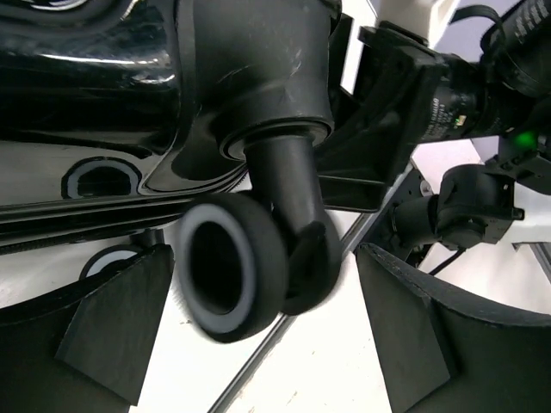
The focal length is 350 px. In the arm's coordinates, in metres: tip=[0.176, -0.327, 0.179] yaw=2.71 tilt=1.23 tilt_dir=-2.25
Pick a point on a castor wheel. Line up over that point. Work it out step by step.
Castor wheel: pixel (233, 275)
Where the gripper would land: (261, 242)
Offset right in the image ≈ -0.022 m
Offset up in the image ≈ -0.016 m
Image right, in the arm's axes = (cos(yaw), sin(yaw)) = (cos(2.71), sin(2.71)) = (-0.908, 0.418)
Image up, in the arm's axes = (-sin(yaw), cos(yaw)) = (-0.418, -0.908)
Move = offset right * image right + offset up * image up = -0.022 * (-0.908, 0.418) + (-0.016) * (-0.418, -0.908) = (0.027, 0.005) m
Target = tip + move = (0.176, -0.327) + (0.027, 0.005) = (0.203, -0.322) m
Length of the move = sqrt(0.027^2 + 0.005^2) = 0.027 m
Lined up already (within 0.02 m)? 0.027 >= 0.02, so no
